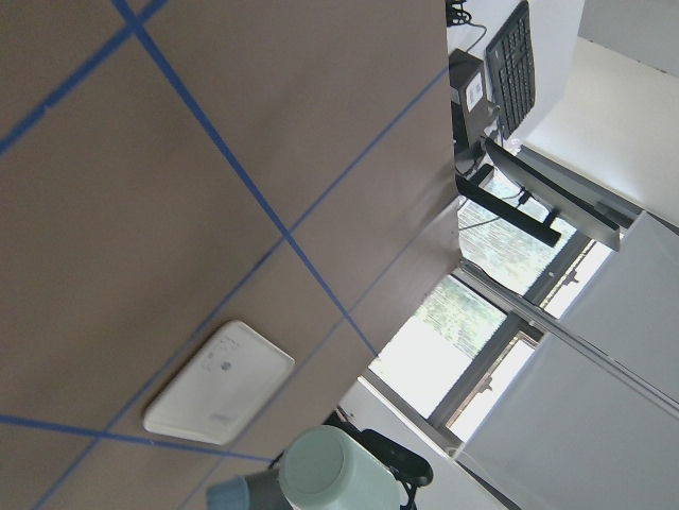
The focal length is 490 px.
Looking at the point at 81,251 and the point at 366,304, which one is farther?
the point at 366,304

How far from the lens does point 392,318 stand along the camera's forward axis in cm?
120.8

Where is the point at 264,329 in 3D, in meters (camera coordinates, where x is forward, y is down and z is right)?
(0.831, 0.123, -0.126)

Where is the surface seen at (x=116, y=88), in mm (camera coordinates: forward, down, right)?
(443, -151, -201)

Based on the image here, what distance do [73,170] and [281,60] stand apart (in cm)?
25.2

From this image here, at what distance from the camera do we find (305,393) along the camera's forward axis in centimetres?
107.4

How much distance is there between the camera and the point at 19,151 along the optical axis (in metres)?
0.413

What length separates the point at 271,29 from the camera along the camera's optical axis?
52.5 cm

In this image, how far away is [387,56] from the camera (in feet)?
2.230

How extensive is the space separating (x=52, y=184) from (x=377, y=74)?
436 mm

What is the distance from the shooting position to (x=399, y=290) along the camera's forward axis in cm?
115.0

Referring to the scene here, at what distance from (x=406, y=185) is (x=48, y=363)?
63.3 centimetres

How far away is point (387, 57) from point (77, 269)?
1.561ft

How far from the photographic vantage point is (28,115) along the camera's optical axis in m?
0.403

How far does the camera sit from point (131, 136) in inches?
18.80

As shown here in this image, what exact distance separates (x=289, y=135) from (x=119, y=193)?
8.76 inches

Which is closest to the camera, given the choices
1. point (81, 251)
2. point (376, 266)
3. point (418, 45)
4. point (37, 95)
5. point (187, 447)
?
point (37, 95)

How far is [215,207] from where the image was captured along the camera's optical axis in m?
0.605

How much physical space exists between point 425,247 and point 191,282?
2.049 ft

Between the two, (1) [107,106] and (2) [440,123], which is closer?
(1) [107,106]

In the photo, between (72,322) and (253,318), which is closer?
(72,322)

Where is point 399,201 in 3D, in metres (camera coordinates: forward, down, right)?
(0.928, -0.105, 0.113)

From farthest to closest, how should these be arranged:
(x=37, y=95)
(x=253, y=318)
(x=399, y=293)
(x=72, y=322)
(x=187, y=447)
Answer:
(x=399, y=293) > (x=187, y=447) > (x=253, y=318) > (x=72, y=322) > (x=37, y=95)
